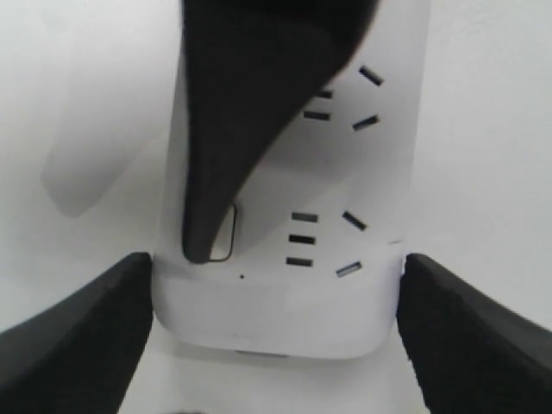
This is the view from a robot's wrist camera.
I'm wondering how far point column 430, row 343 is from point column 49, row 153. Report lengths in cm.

12.6cm

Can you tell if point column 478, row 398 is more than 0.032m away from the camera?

yep

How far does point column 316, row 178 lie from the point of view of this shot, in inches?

4.6in

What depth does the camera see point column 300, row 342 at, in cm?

11.7cm

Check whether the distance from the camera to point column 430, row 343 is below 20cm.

yep

